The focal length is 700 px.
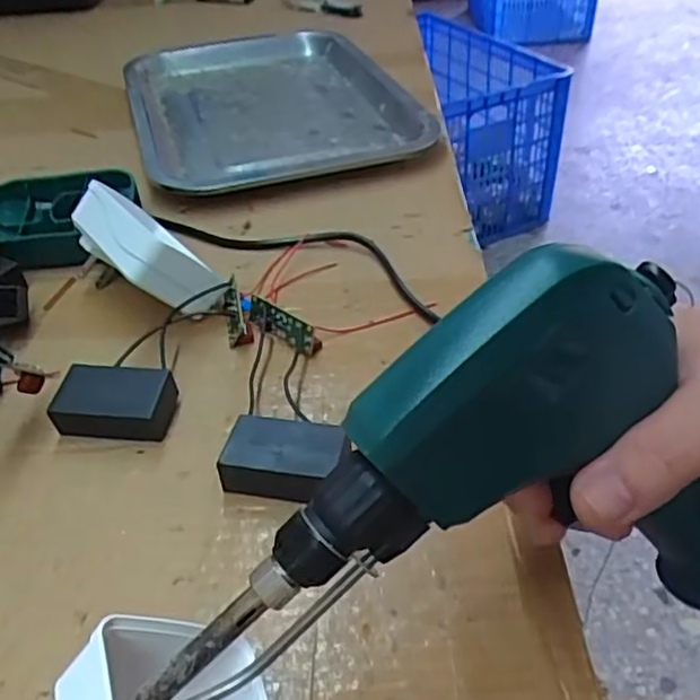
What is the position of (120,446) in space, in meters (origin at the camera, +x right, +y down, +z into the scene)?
(-0.100, 0.042, 0.308)

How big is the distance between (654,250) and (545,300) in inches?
76.99

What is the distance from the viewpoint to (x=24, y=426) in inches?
12.63

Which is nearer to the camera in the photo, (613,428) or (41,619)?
(613,428)

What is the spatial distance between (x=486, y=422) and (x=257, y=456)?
122mm

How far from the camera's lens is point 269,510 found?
0.277 metres

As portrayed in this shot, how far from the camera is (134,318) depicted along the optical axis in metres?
0.383

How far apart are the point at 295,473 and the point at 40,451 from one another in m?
0.124

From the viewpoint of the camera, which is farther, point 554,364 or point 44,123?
point 44,123

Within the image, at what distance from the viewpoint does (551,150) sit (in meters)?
1.937

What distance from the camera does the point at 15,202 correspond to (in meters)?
0.452

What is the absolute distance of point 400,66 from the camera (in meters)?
0.650

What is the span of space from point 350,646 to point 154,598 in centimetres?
7.3

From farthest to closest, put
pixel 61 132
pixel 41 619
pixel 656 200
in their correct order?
1. pixel 656 200
2. pixel 61 132
3. pixel 41 619

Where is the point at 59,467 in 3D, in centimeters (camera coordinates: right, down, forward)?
(-12.5, 5.1, 30.3)

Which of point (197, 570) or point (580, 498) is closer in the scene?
point (580, 498)

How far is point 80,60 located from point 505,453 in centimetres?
103.3

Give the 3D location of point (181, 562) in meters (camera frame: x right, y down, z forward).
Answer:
(-0.063, 0.079, 0.262)

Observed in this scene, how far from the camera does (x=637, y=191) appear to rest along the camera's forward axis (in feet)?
7.277

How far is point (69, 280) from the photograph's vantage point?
41.4 centimetres

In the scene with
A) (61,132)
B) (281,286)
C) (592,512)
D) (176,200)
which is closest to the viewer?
(592,512)

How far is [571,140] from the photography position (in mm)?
2489
